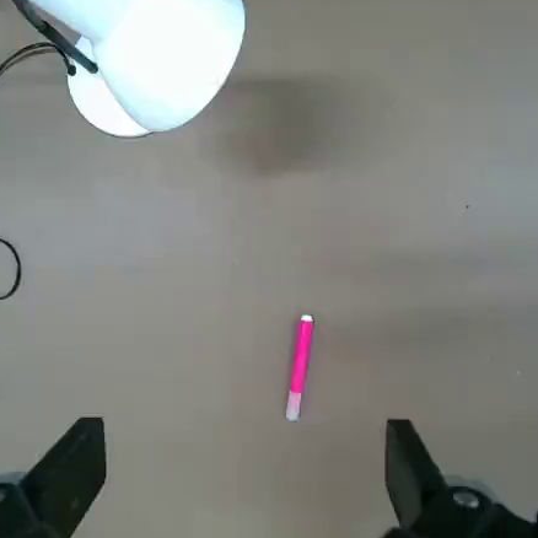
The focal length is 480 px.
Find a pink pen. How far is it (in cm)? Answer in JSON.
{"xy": [299, 366], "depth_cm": 59.1}
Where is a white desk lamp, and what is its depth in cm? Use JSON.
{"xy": [143, 44], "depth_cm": 29.0}
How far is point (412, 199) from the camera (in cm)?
58.9
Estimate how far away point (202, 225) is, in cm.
58.8
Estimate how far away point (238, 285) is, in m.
0.59
